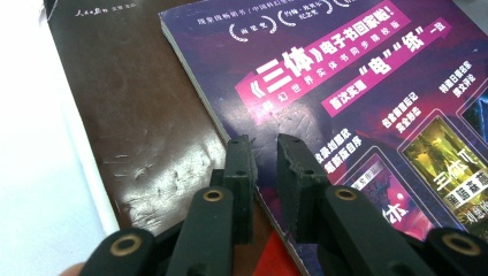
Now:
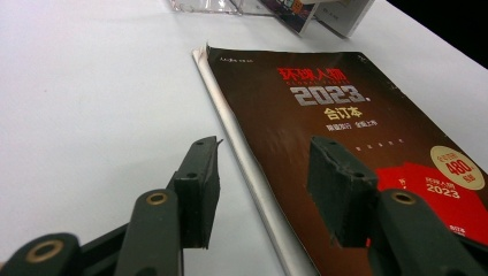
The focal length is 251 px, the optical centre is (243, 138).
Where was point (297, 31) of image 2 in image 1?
out of view
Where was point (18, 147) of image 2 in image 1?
out of view
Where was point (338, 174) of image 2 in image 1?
on the gripper
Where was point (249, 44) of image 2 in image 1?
out of view
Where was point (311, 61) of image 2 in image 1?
out of view
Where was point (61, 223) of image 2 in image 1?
out of view
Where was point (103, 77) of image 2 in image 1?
out of view
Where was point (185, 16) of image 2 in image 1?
out of view
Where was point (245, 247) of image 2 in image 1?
out of view
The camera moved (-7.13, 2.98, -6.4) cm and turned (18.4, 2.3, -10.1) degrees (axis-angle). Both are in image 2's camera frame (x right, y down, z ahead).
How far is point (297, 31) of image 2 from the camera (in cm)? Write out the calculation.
Same point in image 1: out of view, so can't triangulate
Depth ≈ 30.5 cm
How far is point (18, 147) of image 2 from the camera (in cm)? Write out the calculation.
Same point in image 1: out of view, so can't triangulate
Depth ≈ 13.1 cm
